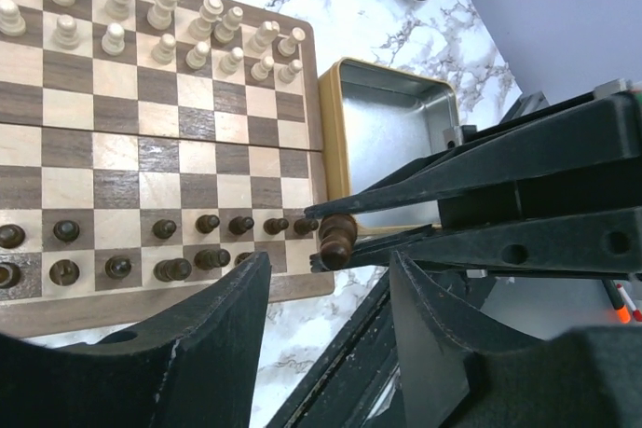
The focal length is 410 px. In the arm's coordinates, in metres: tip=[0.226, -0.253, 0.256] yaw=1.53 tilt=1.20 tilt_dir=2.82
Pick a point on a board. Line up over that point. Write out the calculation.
Board: at (118, 143)
Spot straight below the gripper: (184, 285)
Gap right in the image ≈ -0.058 m
Gap up in the image ≈ 0.106 m
Image right, in the arm's axes = (cos(yaw), sin(yaw)) = (cos(1.53), sin(1.53)) = (0.041, 0.999)
Image up, in the arm's axes = (-sin(yaw), cos(yaw)) = (-0.999, 0.041)
Move = gap right * image right + gap up * image up = -0.058 * (0.041, 0.999) + 0.106 * (-0.999, 0.041) = (-0.108, -0.054) m
New position = tip + move = (0.226, -0.253) + (-0.108, -0.054) = (0.118, -0.307) m
Length of the move = sqrt((-0.108)^2 + (-0.054)^2) = 0.121 m
Already lined up (within 0.02 m)? 0.121 >= 0.02, so no
